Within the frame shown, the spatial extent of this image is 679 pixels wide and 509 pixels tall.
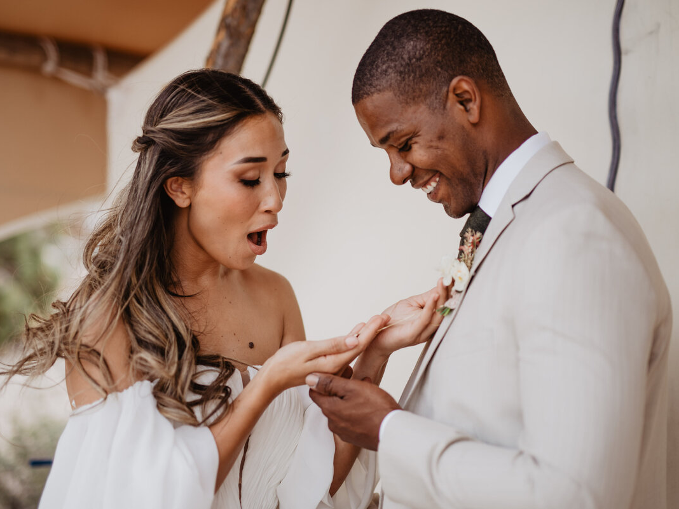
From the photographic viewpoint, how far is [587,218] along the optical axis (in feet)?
4.42

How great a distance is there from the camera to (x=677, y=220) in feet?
7.51

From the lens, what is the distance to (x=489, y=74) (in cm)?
173

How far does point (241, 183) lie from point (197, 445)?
79 centimetres

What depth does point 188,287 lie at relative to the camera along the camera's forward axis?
2.22 metres

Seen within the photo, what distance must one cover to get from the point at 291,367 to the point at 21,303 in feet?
20.7

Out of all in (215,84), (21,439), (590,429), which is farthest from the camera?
(21,439)

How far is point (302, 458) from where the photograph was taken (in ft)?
6.92

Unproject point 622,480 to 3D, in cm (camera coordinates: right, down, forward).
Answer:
(56, 45, 125)

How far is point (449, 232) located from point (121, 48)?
3922mm

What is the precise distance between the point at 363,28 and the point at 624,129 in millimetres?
1906

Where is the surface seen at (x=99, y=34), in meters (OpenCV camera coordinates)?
(-2.04, -1.87, 5.53)

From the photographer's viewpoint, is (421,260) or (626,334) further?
(421,260)

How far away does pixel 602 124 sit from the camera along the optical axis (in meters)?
2.58

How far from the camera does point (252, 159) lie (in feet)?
6.66

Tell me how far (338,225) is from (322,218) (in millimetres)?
186

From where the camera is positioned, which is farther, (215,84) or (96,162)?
(96,162)

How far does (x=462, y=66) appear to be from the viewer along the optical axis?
5.57 feet

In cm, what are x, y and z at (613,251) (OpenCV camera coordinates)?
(57, -1, 132)

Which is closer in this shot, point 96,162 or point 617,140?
point 617,140

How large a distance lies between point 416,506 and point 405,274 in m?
2.09

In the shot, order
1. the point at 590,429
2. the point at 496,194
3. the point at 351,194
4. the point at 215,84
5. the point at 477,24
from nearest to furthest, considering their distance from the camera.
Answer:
the point at 590,429
the point at 496,194
the point at 215,84
the point at 477,24
the point at 351,194

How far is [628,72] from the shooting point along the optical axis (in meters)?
2.51
